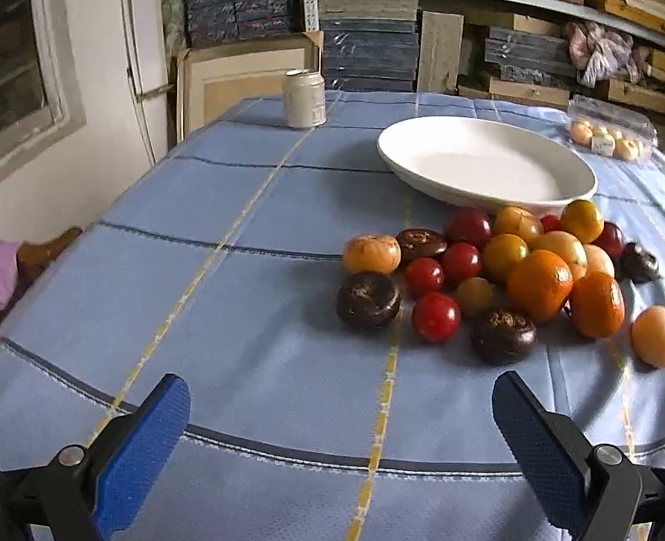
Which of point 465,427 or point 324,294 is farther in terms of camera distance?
point 324,294

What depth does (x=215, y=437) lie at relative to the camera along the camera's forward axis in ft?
0.588

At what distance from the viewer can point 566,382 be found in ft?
0.627

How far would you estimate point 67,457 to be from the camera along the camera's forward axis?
0.203 ft

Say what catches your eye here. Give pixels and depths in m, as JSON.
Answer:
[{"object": "pale orange fruit", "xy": [656, 336], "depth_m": 0.180}, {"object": "dark round fruit", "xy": [369, 300], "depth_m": 0.231}, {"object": "blue tablecloth", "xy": [230, 342], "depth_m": 0.232}, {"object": "white plate", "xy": [488, 159], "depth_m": 0.431}]

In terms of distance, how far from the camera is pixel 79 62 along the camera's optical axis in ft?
3.161

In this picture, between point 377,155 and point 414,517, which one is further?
point 377,155

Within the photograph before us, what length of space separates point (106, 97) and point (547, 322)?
153.5cm

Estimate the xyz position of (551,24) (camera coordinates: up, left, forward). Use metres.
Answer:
(1.016, -0.894, 1.108)

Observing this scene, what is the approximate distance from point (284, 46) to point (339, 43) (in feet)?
0.715

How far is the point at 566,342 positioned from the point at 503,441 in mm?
92

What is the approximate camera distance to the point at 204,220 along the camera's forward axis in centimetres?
34.8

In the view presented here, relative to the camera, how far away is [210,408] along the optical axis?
193mm

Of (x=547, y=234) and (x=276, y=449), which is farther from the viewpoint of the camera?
(x=547, y=234)

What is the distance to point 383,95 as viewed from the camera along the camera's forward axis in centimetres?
70.9

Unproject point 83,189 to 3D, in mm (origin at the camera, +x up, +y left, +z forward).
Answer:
(294, 909, 1132)

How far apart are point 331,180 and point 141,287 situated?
0.230m

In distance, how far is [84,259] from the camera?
0.299 metres
